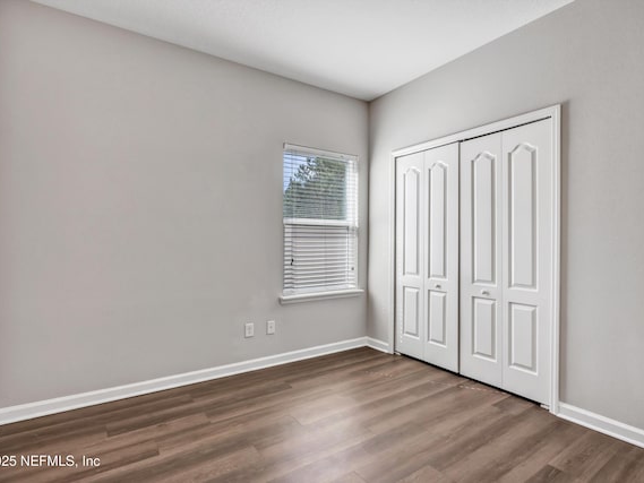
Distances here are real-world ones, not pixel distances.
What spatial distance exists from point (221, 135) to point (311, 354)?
2.30 metres

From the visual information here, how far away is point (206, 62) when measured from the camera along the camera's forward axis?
3210mm

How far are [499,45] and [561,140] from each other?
1.00 meters

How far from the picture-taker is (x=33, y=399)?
2.58m

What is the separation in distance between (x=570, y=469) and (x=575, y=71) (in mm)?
2461

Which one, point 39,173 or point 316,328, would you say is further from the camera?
point 316,328

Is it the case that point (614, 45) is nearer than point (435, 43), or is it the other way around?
point (614, 45)

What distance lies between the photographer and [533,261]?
8.69ft

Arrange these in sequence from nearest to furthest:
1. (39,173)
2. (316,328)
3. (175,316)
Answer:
(39,173)
(175,316)
(316,328)

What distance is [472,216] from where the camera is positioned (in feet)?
10.2

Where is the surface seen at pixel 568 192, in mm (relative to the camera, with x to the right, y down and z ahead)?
(1708, -336, 2454)

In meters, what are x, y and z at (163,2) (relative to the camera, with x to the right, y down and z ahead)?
(-1.09, -1.65, 2.57)

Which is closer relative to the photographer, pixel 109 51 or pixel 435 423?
pixel 435 423

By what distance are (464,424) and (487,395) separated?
565mm

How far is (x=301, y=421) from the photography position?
2453 millimetres

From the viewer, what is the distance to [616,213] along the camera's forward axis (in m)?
2.22

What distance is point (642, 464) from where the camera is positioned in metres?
1.91

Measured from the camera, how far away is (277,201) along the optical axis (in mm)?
3559

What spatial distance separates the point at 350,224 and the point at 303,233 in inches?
24.1

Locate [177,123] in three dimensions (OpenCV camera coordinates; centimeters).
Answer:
(-119, -97, 307)

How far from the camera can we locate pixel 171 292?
306 cm

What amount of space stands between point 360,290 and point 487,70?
8.12ft

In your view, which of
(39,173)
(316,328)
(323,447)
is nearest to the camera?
(323,447)
